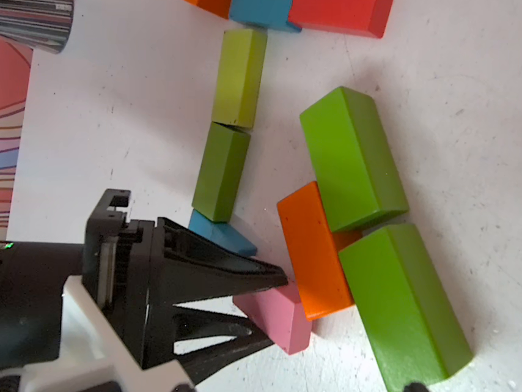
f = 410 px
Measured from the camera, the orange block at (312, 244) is 8 inches away.
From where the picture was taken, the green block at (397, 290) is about 7 inches away.
